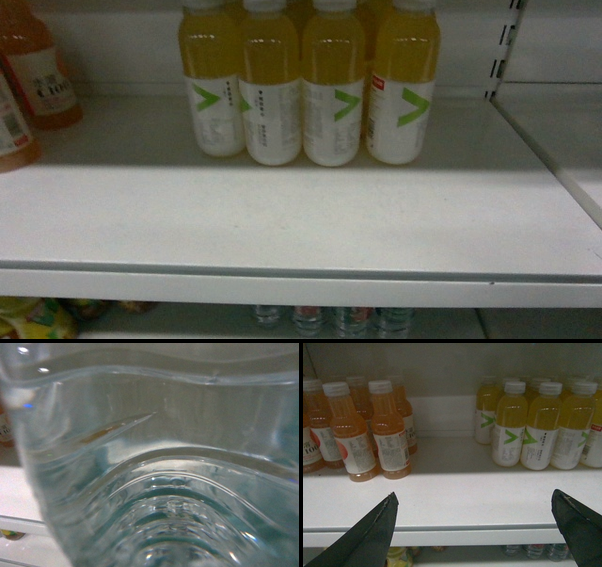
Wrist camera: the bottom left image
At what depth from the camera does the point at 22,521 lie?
1.239ft
